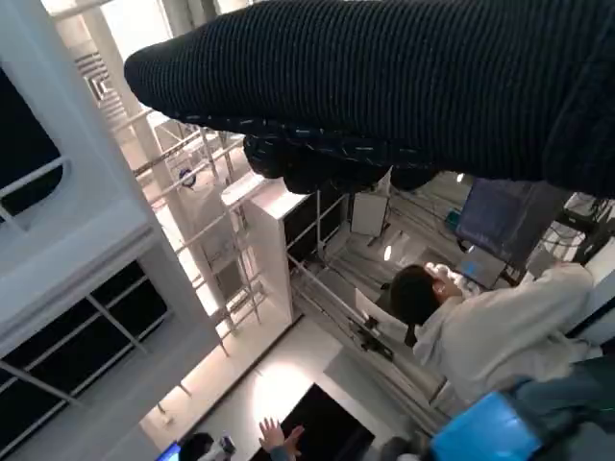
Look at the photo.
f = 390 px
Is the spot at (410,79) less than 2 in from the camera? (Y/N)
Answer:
N
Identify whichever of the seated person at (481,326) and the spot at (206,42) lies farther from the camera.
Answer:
the seated person at (481,326)
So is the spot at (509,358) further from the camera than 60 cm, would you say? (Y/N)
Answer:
Y
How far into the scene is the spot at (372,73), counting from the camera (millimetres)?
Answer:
~68 mm
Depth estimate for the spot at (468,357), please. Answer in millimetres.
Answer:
~1162 mm
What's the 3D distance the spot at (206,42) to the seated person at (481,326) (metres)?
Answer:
~1.246 m
